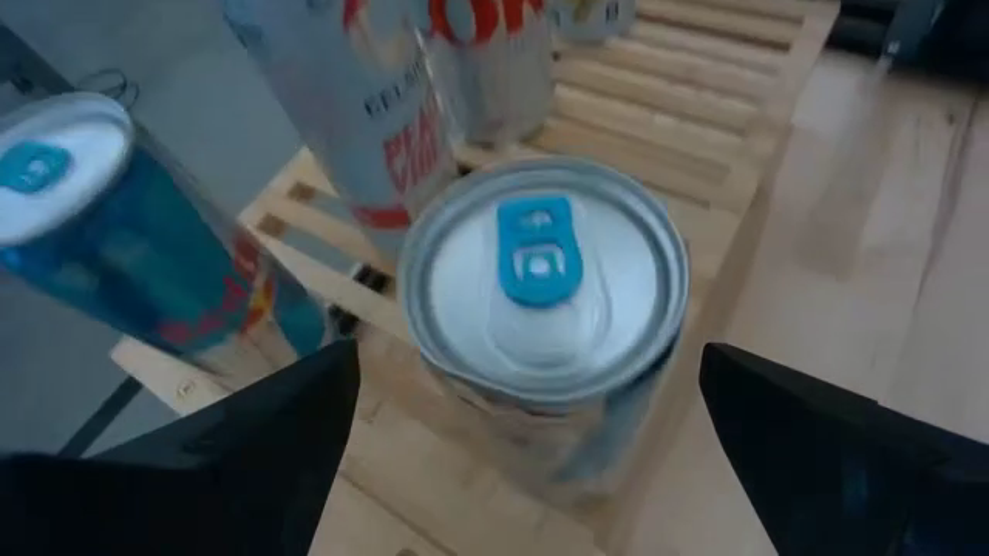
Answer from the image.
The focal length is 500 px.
Once the picture is rotated 180 degrees, which would have the larger top-origin y pixel value, the blue can at (107, 232) or the white-and-red can at (387, 107)?
[A] the blue can
[B] the white-and-red can
B

For someone opposite the camera, to bring the white-and-red can at (387, 107) closer to the blue can at (107, 232), should I say move it to your right or left?
[A] left
[B] right
B

Counting the white-and-red can at (387, 107) and the blue can at (107, 232), how many lie further right in the image than the blue can at (107, 232): none or one?
[A] one
[B] none
A

